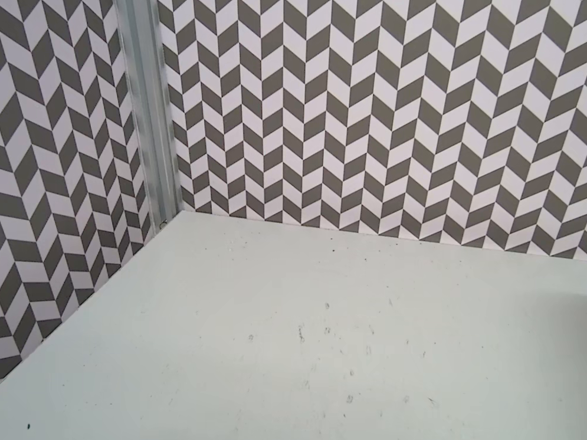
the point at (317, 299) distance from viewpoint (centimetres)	36.4
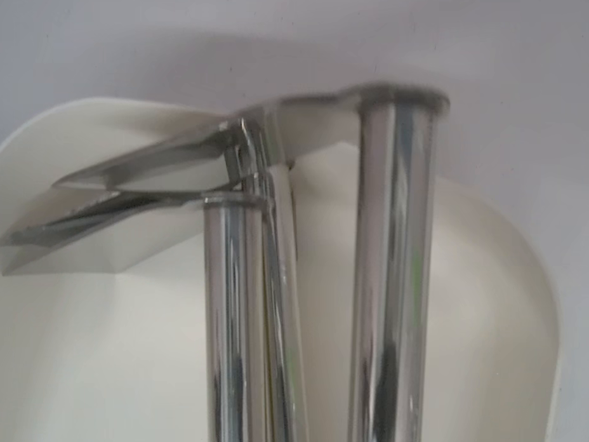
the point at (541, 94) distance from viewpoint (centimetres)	27.3
